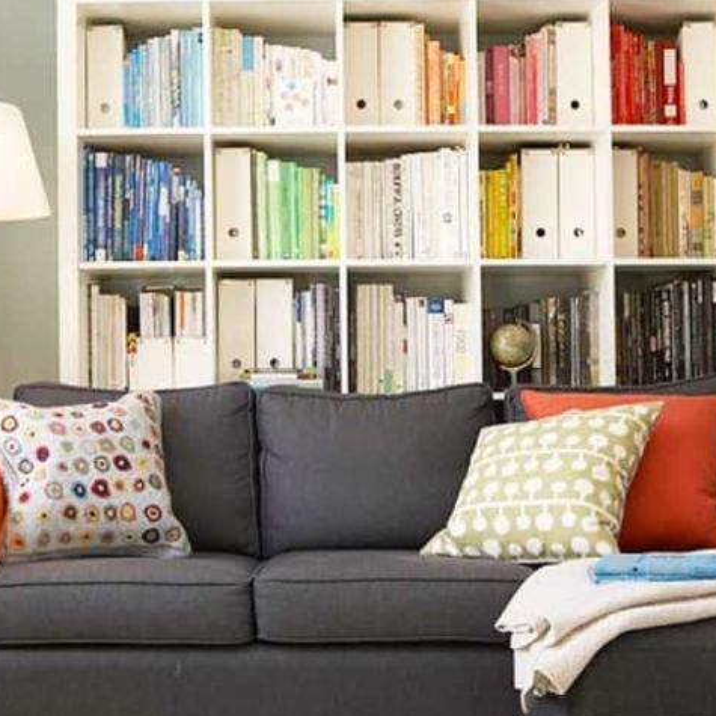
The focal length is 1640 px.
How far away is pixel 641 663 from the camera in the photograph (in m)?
2.53

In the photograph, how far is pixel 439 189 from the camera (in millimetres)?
4508

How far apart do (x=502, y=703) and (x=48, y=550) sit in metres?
1.04

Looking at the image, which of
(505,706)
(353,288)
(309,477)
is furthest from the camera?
(353,288)

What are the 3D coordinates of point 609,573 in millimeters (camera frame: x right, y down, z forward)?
(434, 372, 2810)

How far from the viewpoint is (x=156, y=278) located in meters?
4.77

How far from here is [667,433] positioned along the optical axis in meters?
3.74

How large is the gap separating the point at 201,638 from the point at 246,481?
2.32 ft

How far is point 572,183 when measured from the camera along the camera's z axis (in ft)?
14.9

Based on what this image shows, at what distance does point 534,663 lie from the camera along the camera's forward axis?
2602mm

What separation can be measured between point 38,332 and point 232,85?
3.08 feet

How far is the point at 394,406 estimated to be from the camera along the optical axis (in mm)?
4007

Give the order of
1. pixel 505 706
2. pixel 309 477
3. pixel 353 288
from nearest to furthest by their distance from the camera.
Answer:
pixel 505 706, pixel 309 477, pixel 353 288

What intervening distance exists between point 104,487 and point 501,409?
1247 mm

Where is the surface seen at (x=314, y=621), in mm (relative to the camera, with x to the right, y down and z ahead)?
(-88, 530, 3295)

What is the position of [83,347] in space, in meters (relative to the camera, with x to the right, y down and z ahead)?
(-0.74, -0.03, 4.45)

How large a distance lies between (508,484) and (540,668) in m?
1.04

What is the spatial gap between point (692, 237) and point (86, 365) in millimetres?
1715

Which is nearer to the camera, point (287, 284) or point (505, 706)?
point (505, 706)

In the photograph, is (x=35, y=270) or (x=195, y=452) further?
(x=35, y=270)

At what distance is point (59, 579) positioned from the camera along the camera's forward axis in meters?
3.34

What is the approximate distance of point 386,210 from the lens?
4.53 m
